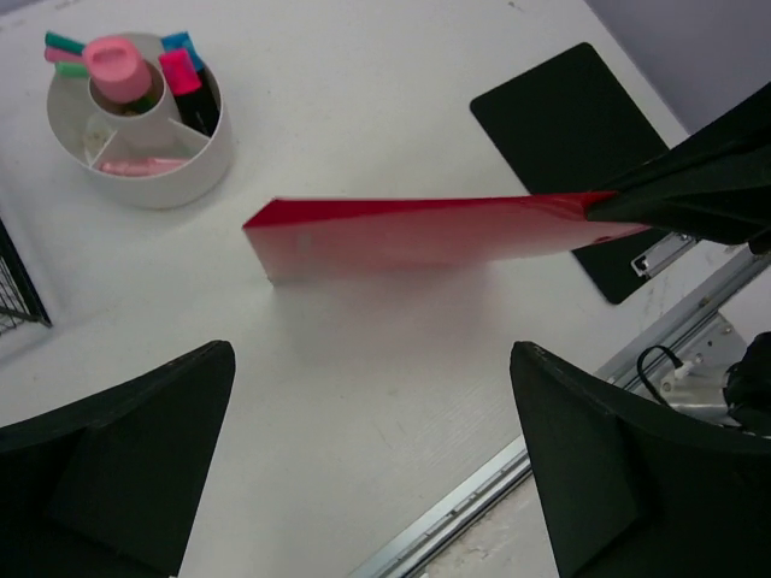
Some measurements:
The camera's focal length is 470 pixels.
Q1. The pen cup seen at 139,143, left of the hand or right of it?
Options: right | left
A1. left

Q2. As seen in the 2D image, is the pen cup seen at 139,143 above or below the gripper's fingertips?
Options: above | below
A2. above

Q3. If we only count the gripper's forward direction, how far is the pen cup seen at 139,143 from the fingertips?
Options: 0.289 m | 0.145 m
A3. 0.289 m

